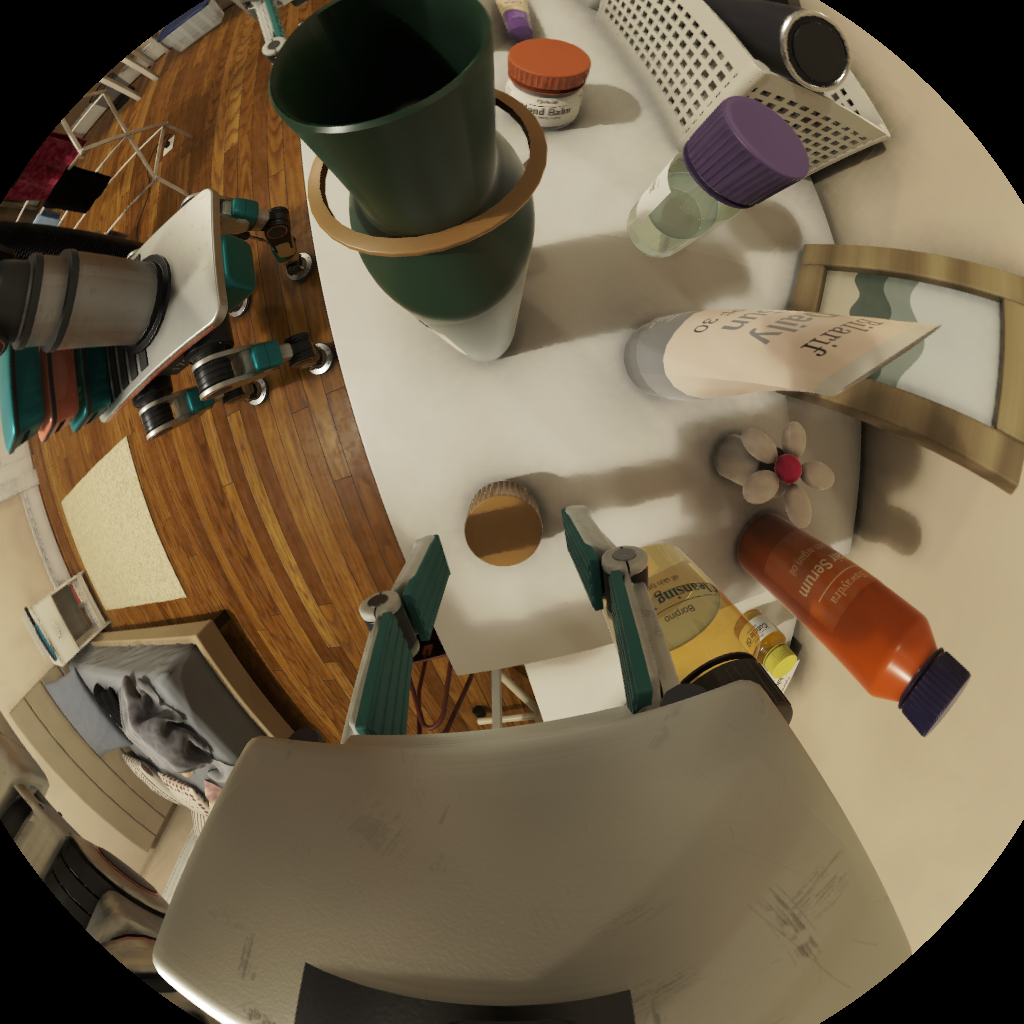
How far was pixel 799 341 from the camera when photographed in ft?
0.223

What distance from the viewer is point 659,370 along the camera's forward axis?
0.483ft

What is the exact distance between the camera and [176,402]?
1.748ft

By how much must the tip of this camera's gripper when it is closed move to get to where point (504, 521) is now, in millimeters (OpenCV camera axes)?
(0, -17, 29)

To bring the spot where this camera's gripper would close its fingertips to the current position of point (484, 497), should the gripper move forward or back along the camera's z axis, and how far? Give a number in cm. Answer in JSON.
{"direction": "forward", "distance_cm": 2.6}

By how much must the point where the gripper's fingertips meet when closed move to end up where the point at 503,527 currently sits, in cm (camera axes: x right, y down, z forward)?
(-0.1, -1.3, 3.0)

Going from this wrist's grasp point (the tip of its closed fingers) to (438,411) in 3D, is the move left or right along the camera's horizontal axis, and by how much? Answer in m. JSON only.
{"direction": "left", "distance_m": 0.040}

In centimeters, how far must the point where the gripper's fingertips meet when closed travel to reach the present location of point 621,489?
10.0

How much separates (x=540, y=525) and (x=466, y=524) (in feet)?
0.136

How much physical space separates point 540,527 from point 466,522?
0.042 meters

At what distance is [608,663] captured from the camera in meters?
0.361

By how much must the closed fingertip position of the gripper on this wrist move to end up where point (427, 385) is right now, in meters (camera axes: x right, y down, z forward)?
(-0.047, -0.097, 0.031)

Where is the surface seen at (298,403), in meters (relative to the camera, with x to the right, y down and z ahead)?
(-0.660, -0.336, 0.944)

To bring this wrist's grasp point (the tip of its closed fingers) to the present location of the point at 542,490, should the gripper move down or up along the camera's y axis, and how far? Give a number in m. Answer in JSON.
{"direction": "up", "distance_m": 0.035}

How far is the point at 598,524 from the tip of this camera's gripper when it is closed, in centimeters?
8.9

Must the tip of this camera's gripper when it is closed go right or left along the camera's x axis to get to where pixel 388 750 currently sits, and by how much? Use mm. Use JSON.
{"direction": "left", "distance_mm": 16}

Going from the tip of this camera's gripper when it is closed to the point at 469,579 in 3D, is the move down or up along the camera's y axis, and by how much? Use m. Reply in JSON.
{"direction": "down", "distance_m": 0.025}

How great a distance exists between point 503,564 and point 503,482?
0.163 feet

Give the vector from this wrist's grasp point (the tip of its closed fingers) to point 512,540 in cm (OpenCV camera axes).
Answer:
(0.4, -0.6, 3.3)

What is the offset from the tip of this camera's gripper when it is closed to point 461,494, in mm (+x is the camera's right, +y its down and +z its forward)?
(-28, -33, 54)
